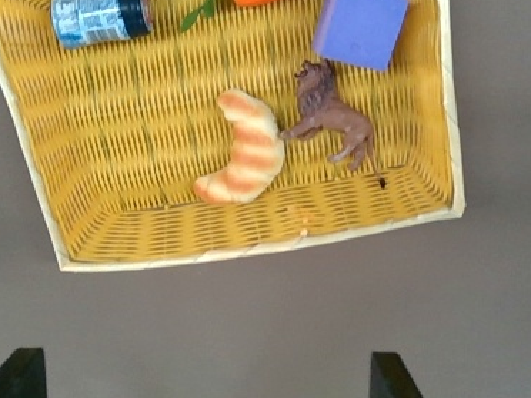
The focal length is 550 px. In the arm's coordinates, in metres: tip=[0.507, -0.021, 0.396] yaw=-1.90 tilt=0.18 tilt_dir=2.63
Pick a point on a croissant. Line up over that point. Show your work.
Croissant: at (257, 150)
Where the gripper would land: (247, 116)
Error right in the picture ≈ 0.010 m
Error up in the picture ≈ -0.032 m
Picture right, in the arm's axes = (cos(yaw), sin(yaw)) = (cos(-1.90), sin(-1.90)) = (-0.323, -0.946)
Picture up, in the arm's axes = (-sin(yaw), cos(yaw)) = (0.946, -0.323)
Move = error right × picture right + error up × picture up = 0.010 × (-0.323, -0.946) + (-0.032) × (0.946, -0.323) = (-0.034, 0.001) m
Goal = tip + move = (0.507, -0.021) + (-0.034, 0.001) = (0.473, -0.020) m
Length of the move = √((-0.034)² + 0.001²) = 0.034 m
Lined up to begin with (within 0.02 m)? 0.034 ≥ 0.02, so no
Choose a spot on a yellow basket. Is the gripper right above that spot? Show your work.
Yellow basket: at (119, 119)
Where the gripper would land: (247, 116)
Error right in the picture ≈ -0.128 m
Error up in the picture ≈ -0.010 m
Picture right, in the arm's axes = (cos(yaw), sin(yaw)) = (cos(-1.90), sin(-1.90)) = (-0.323, -0.946)
Picture up, in the arm's axes = (-sin(yaw), cos(yaw)) = (0.946, -0.323)
Move = error right × picture right + error up × picture up = -0.128 × (-0.323, -0.946) + (-0.010) × (0.946, -0.323) = (0.032, 0.124) m
Goal = tip + move = (0.507, -0.021) + (0.032, 0.124) = (0.539, 0.103) m
Length of the move = √(0.032² + 0.124²) = 0.128 m
Lined up (within 0.02 m)? 0.128 ≥ 0.02, so no
